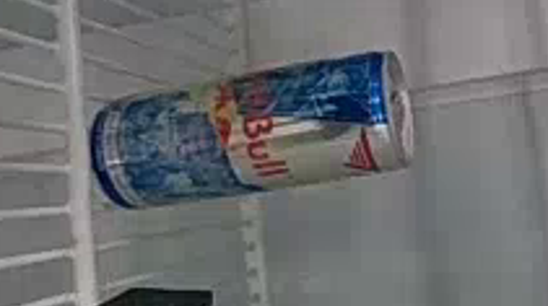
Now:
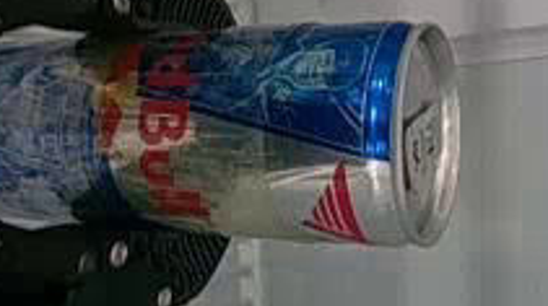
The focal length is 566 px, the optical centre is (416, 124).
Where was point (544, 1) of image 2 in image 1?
[460, 64]
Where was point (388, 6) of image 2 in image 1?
hidden
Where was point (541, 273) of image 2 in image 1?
[471, 252]
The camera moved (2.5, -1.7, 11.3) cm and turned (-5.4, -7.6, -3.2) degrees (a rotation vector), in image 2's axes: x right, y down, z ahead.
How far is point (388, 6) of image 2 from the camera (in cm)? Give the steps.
Match in image 1: hidden, so can't triangulate
Depth ≈ 28.5 cm
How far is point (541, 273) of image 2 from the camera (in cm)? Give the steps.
Match in image 1: (471, 252)
Lens distortion: small
With the camera's turn undone = (471, 252) rotated by (5.4, 7.6, 3.2) degrees = (541, 204)
Parallax in y = 204 − 273 = -69 px
Pixels from centre = 204 − 124 = 80 px
Depth = (focal length × move down − pixels from centre × move ahead) / parallax = (566 × (-1.7) − 80 × 11.3) / (-69) = (-962.2 − 904) / (-69) = -1866.2 / (-69) = 27.0 cm
